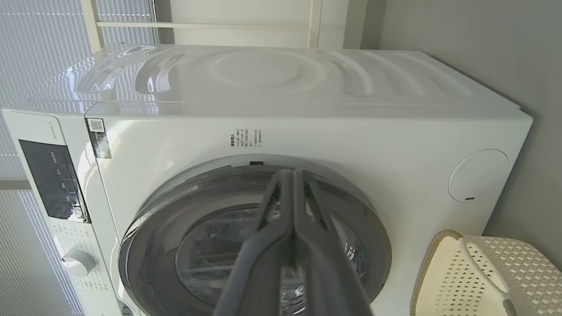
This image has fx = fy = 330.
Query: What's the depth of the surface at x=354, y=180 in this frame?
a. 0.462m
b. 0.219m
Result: a
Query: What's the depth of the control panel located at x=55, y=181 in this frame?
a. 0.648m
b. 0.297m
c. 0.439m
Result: c
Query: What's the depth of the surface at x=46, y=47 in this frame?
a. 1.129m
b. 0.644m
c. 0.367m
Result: a
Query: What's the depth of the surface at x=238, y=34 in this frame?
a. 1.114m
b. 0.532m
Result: a
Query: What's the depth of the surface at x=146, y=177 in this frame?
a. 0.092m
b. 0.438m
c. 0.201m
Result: b
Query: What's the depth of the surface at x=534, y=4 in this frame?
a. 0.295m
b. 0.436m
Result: b
